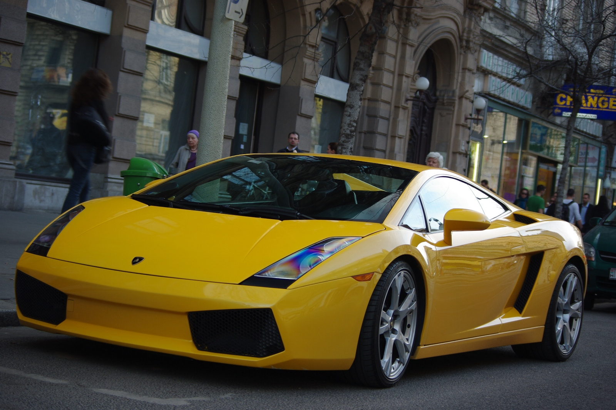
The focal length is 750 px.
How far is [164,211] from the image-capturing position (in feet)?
13.8

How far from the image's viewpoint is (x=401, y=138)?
20781mm

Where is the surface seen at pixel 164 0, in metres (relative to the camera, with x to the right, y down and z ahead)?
(-2.79, -3.95, 14.52)

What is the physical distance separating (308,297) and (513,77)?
18916mm

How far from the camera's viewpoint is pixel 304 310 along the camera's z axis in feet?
11.3

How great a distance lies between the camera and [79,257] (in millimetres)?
3730

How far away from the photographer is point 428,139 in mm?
24328

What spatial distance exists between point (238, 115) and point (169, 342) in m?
13.7

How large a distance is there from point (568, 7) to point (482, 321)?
1983 cm

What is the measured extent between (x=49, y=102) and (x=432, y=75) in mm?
14107

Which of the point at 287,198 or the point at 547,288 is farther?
the point at 547,288

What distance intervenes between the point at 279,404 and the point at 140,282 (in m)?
0.85

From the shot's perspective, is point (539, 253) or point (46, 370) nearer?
point (46, 370)

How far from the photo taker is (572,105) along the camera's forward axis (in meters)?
21.9

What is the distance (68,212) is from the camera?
14.4 feet

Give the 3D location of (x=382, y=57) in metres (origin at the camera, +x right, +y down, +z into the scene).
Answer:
(1.97, -3.88, 19.72)

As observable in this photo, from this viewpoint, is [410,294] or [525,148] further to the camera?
[525,148]

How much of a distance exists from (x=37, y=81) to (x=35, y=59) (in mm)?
363

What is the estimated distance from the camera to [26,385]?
329 cm

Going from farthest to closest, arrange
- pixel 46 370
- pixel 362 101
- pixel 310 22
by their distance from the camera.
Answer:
1. pixel 362 101
2. pixel 310 22
3. pixel 46 370

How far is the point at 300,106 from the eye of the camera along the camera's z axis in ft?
56.1

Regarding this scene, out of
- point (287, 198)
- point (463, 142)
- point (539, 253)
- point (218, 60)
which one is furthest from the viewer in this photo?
point (463, 142)

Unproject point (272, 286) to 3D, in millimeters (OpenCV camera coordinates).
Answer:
(-166, 376, 3445)
